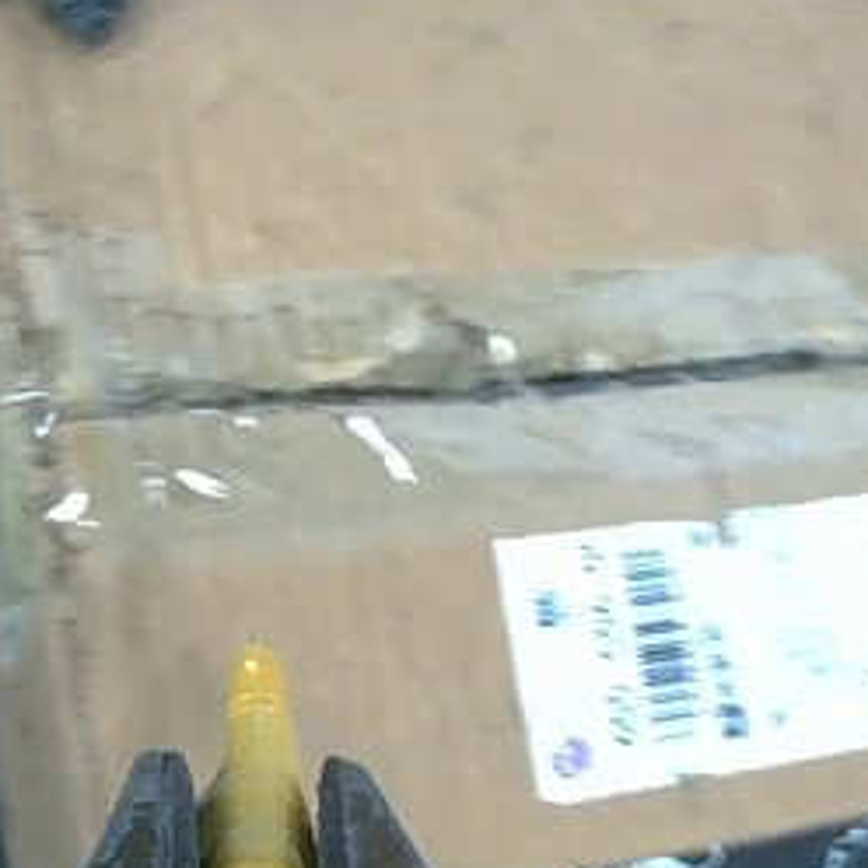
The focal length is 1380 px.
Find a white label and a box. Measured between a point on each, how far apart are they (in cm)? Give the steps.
White label: pixel (768, 638), depth ≈ 27.3 cm
Box: pixel (635, 379), depth ≈ 27.8 cm
Offset across the image ≈ 5.8 cm
Depth offset = 27.8 − 27.3 = 0.5 cm
Total distance = √(offset across the image² + depth offset²) = √(5.8² + 0.5²) = 5.8 cm
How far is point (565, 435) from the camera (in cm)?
27.1
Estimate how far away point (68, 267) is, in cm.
25.2
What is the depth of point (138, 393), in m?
0.249
